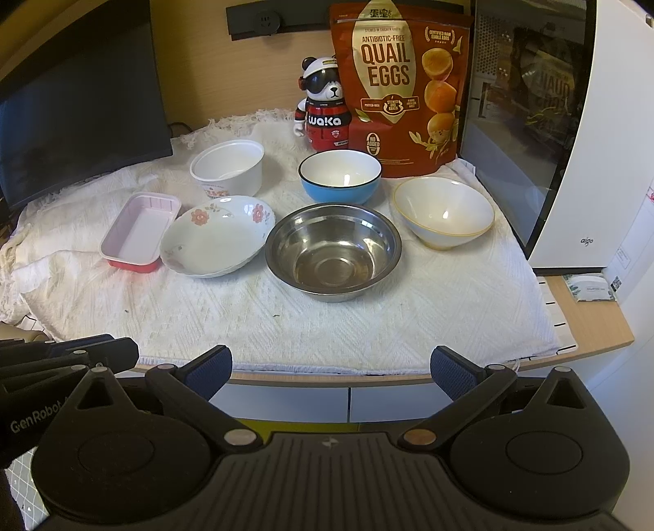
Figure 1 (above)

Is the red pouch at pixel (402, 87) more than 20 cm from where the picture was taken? yes
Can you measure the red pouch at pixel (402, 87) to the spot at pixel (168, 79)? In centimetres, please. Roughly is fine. 55
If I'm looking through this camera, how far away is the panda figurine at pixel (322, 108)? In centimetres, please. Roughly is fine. 52
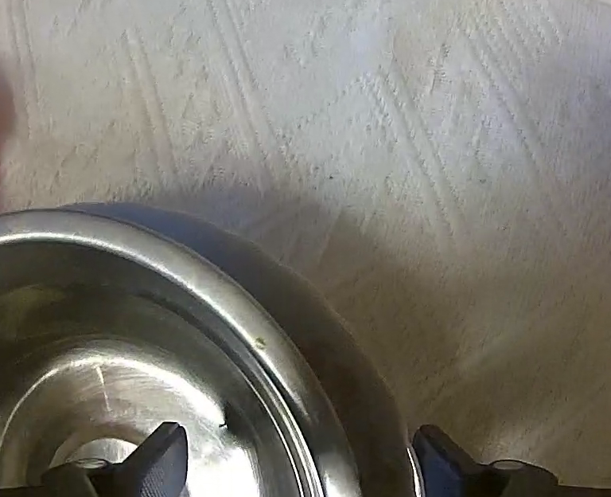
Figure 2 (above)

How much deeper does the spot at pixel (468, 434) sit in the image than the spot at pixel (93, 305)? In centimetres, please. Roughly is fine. 3
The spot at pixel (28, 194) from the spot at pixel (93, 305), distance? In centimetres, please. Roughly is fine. 9
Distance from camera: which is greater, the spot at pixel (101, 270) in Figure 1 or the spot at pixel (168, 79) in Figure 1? spot at pixel (168, 79) in Figure 1
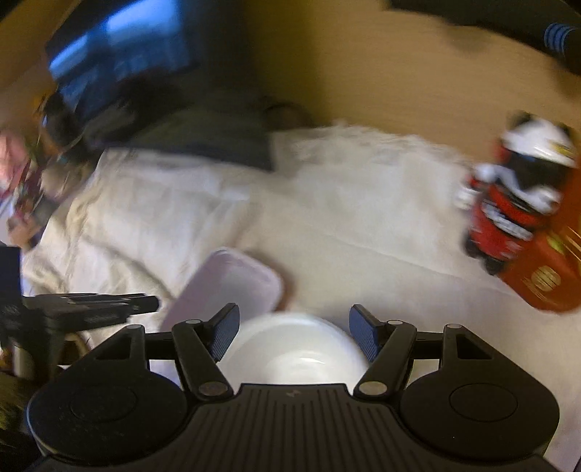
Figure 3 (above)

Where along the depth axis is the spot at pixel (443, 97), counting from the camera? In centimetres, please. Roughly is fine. 29
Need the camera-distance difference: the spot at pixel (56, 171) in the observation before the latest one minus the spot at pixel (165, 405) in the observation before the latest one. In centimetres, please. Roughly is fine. 5
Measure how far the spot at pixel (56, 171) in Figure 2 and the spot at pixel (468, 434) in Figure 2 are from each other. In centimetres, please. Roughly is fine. 18
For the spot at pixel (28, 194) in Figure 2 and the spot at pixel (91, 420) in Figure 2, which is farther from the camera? spot at pixel (28, 194) in Figure 2
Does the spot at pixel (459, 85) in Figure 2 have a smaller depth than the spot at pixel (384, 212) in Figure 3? yes
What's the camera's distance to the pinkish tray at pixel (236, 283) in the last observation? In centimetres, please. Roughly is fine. 39
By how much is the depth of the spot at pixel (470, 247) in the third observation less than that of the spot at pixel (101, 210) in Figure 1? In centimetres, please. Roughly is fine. 17
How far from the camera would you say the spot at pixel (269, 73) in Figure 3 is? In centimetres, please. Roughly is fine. 41
